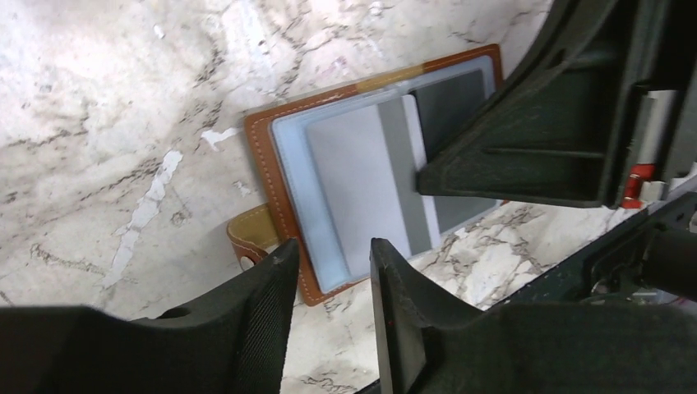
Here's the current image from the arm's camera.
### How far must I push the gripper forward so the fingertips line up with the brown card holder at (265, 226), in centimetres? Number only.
1.9

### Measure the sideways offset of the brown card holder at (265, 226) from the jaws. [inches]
left 1.3

